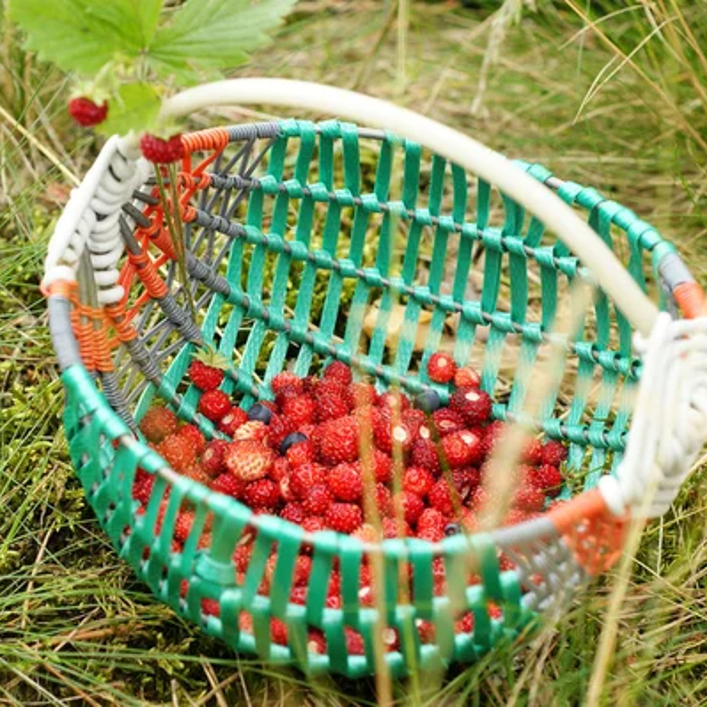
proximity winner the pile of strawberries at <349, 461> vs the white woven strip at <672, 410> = the white woven strip
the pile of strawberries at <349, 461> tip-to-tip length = 15.4 centimetres
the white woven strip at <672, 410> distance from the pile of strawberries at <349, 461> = 15.8 centimetres
